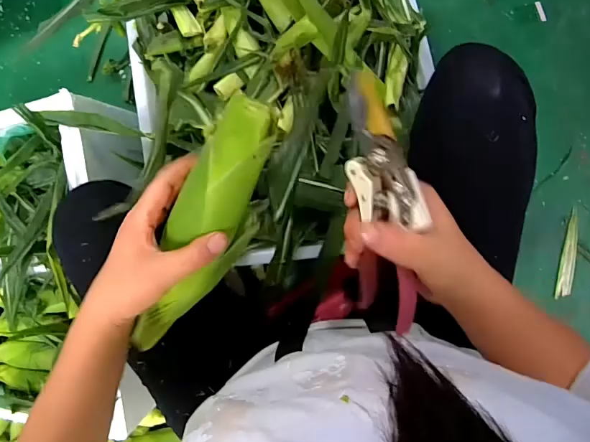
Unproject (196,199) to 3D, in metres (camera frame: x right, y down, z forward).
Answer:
(-0.075, -0.016, 0.328)

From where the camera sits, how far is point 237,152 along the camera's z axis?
0.978 ft

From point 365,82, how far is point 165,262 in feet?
0.66

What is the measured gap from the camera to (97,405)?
0.36 m

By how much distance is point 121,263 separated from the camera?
0.34m

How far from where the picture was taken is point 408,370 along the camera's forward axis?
247 millimetres

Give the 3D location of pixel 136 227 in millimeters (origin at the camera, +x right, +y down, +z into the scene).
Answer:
(-128, 6, 342)

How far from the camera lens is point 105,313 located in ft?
1.10

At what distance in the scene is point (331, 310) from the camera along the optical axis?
2.220 ft

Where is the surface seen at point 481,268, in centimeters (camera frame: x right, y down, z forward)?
(15.0, 4.1, 32.6)

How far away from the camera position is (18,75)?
0.94 meters

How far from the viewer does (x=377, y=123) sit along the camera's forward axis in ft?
1.02

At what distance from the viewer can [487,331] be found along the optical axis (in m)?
0.34
